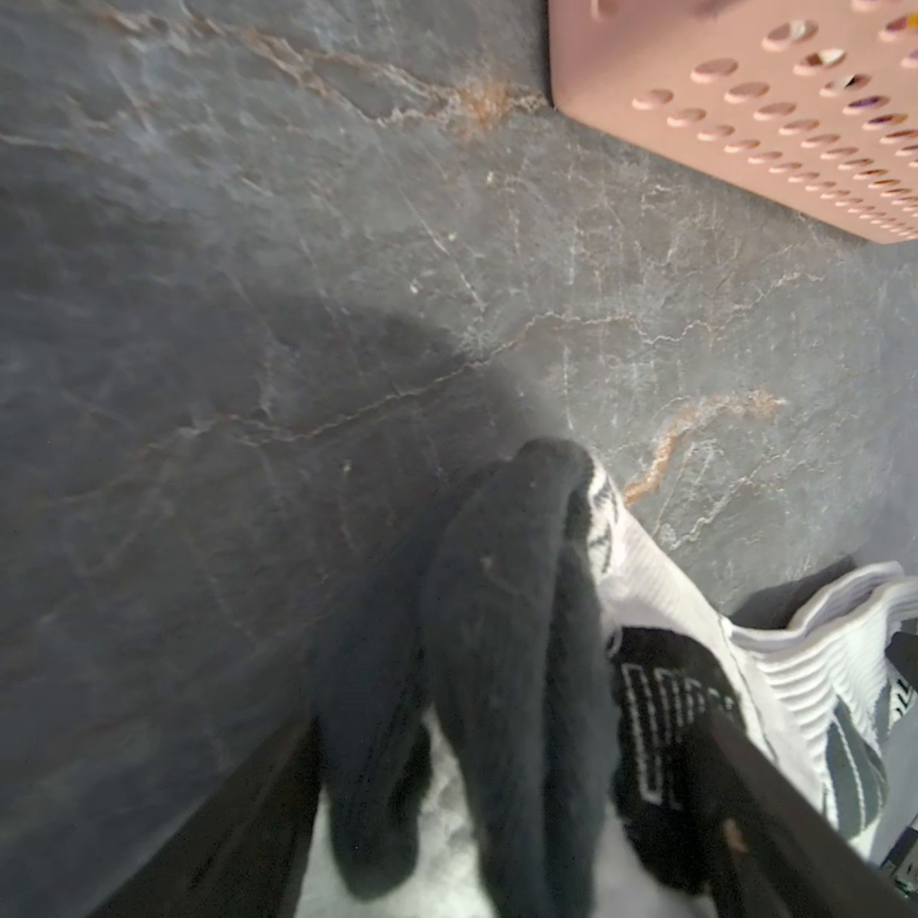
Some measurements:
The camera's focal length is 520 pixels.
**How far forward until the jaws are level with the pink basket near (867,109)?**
9.3 centimetres

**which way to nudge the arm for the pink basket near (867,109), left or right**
right

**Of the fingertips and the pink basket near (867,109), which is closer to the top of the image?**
the pink basket near (867,109)

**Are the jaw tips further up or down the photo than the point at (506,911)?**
up

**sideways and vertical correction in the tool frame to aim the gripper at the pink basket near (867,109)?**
right: 9.6 centimetres, up: 10.2 centimetres

